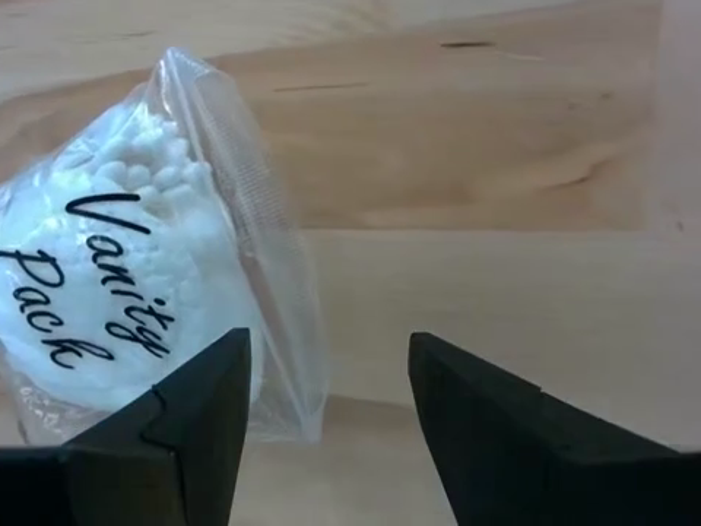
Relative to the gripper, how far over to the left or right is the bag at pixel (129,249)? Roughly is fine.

Roughly 53 mm to the left for the bag at pixel (129,249).

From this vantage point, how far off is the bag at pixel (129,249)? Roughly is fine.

I'd say 126 mm.

